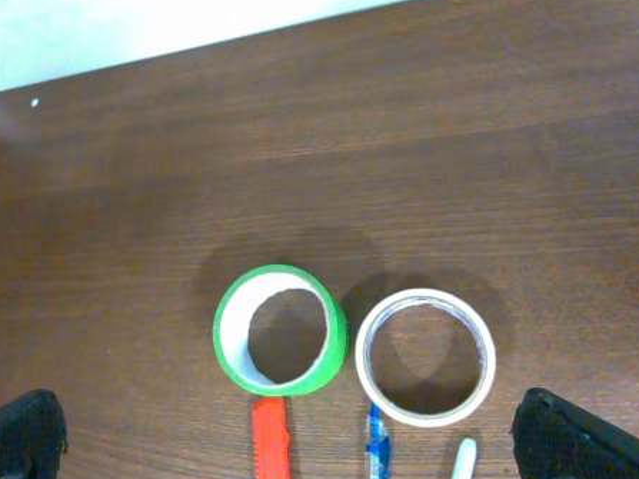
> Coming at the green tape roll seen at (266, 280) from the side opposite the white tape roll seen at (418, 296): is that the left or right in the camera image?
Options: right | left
left
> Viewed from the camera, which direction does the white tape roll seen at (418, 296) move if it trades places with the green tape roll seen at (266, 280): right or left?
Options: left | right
left
